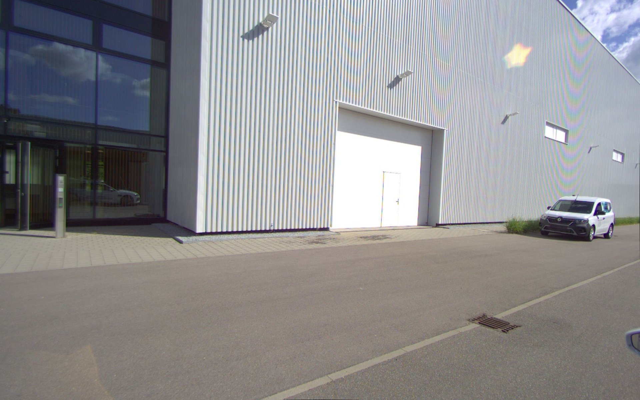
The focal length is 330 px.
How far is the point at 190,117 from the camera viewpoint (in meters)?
9.22

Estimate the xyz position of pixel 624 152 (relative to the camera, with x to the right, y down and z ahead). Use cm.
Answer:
(3246, -517, 3525)

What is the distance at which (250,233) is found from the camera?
377 inches

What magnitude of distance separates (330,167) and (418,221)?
6.32 m

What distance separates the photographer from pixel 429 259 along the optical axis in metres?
7.77

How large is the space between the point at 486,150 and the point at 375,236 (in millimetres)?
10713

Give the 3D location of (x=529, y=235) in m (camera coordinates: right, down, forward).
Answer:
(8.41, 1.28, 13.31)

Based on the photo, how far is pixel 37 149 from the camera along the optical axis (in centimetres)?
1192

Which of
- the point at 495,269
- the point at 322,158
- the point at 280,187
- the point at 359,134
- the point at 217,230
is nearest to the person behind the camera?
the point at 495,269

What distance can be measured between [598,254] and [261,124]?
10.7 meters

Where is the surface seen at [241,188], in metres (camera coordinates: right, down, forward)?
(-2.36, -0.38, 9.51)

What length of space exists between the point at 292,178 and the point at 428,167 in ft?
26.5

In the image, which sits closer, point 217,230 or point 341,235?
point 217,230

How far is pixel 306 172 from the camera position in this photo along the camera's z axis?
35.5 ft

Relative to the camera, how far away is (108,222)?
10.8m

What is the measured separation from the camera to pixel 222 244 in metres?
7.96

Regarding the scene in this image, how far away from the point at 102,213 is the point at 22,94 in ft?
12.7

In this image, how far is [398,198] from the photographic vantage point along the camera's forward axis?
14666 mm

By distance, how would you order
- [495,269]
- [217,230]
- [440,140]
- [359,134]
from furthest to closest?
[440,140], [359,134], [217,230], [495,269]

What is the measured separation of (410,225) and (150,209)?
11.3 m

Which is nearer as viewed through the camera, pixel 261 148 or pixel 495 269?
pixel 495 269

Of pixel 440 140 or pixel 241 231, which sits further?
pixel 440 140

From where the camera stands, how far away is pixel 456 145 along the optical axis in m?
16.0
